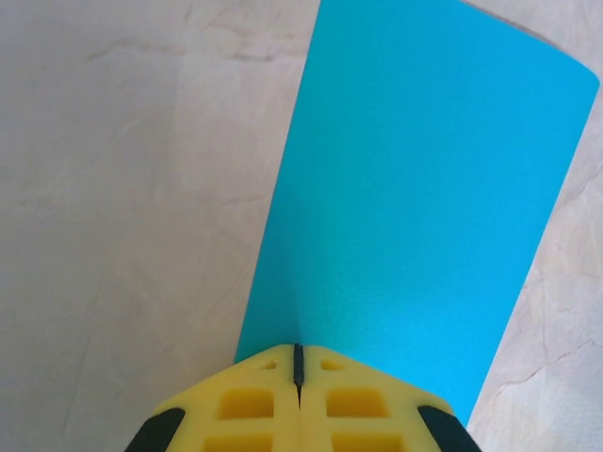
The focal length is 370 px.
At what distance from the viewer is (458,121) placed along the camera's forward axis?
96 mm

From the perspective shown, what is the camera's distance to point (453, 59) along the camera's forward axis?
0.090m

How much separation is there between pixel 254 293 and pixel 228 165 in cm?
2.9

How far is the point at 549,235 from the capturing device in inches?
5.36

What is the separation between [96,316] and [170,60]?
0.048 metres

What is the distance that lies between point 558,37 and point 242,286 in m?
0.115

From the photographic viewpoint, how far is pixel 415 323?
0.364 feet

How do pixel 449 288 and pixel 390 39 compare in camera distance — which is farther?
pixel 449 288

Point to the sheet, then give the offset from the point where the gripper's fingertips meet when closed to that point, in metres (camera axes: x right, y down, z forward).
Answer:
(424, 208), offset (0.034, -0.040, 0.007)

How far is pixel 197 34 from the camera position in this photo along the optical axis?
6.4 centimetres

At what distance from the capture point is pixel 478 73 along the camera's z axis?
95 mm

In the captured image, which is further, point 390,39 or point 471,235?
point 471,235

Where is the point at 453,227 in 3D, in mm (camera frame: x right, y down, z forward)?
(46, 0, 107)

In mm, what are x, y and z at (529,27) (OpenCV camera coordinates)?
(65, -55, 101)

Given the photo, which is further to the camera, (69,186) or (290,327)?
(290,327)

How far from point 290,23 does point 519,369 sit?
0.162m

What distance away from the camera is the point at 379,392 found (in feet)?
0.221

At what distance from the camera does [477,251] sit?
0.380ft
